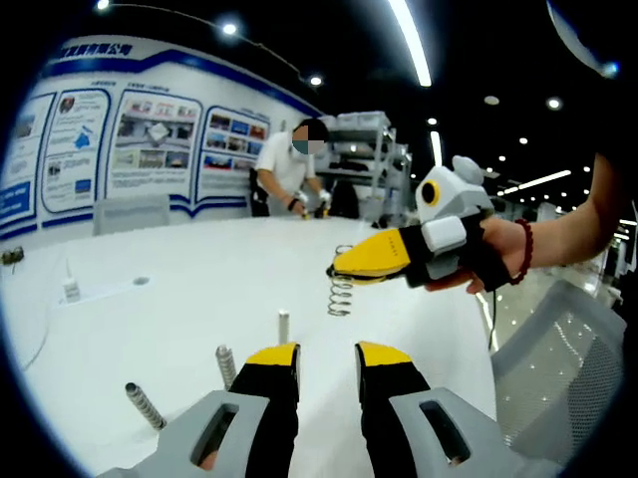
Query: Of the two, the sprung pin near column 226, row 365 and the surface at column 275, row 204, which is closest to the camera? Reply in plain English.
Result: In the depth comparison of the sprung pin near column 226, row 365 and the surface at column 275, row 204, the closer one is the sprung pin near column 226, row 365.
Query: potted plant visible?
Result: Nope
